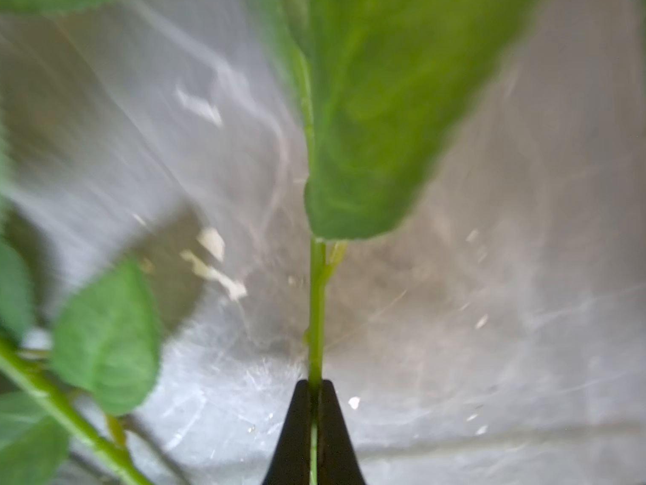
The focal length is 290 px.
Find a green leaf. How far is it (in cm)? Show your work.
Position in the image: (105, 353)
Edges: (71, 298), (159, 364)
Span in the image = sqrt((159 - 71)^2 + (364 - 298)^2) = 110 px
Actual span ≈ 2.9 cm
Distance from the camera = focal length * actual span / span in the image = 290 * 2.9 / 110 = 7.6 cm
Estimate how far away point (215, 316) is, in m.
0.10
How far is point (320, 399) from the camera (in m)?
0.08
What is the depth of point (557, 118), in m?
0.10
